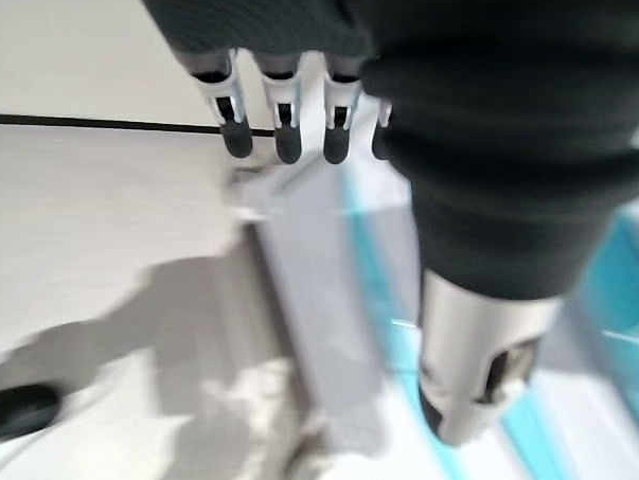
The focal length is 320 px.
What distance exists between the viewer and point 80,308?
0.509 metres

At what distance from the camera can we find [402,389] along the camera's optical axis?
0.370 m

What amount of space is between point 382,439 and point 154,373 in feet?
1.253

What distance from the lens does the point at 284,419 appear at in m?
0.617

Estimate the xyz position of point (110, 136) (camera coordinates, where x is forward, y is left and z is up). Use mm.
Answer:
(610, 382, 188)

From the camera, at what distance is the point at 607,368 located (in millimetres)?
225

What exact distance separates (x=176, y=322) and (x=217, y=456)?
24.4 cm

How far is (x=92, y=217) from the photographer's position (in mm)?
562

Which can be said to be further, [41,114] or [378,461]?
[41,114]

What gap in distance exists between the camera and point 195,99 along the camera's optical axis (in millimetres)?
651

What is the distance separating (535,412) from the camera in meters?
0.264

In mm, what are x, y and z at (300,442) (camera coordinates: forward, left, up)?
(620, 38, -404)

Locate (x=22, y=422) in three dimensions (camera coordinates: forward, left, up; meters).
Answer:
(0.410, 0.398, -0.244)

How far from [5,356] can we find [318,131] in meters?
0.540

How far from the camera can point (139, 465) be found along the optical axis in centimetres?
47.5

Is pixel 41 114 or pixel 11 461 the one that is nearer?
pixel 11 461

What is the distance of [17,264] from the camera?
1.607ft

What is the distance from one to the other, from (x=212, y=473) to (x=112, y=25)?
0.706 meters

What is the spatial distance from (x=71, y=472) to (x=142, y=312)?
0.241 meters

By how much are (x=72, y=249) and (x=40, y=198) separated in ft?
0.315
